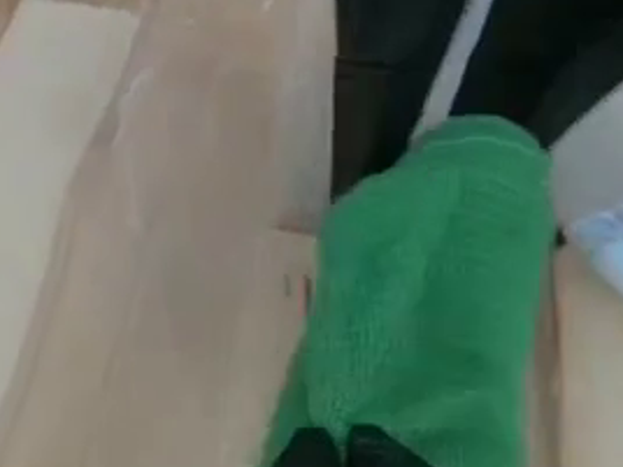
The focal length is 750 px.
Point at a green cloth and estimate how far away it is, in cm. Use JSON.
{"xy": [435, 240], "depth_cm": 13.5}
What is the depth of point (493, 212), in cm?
13.9
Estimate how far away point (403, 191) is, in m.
0.140
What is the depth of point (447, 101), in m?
0.188
